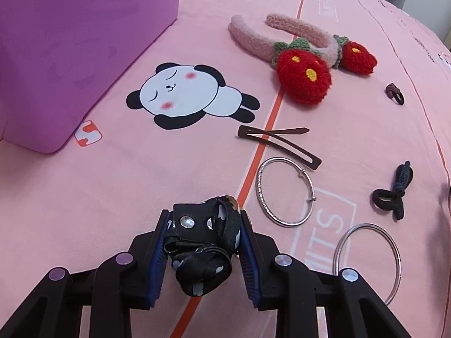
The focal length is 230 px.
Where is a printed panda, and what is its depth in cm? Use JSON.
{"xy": [180, 94], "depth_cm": 20.9}
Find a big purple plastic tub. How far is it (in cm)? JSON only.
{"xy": [62, 16], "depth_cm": 11.0}
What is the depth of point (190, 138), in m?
0.180
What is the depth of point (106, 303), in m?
0.053
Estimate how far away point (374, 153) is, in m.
0.177
